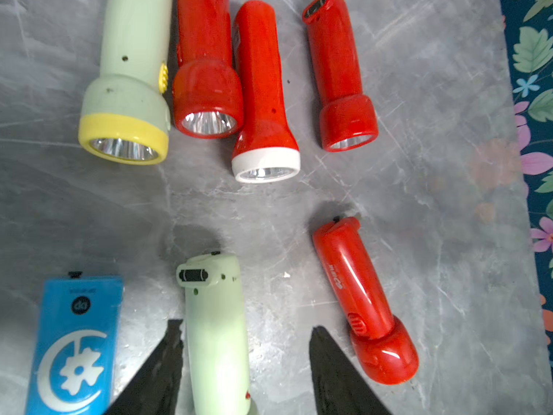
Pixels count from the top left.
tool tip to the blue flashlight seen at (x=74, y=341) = 0.085 m
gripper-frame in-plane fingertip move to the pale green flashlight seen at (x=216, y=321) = left: 0.020 m, then down: 0.034 m
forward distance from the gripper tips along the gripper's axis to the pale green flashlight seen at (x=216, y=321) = 0.034 m
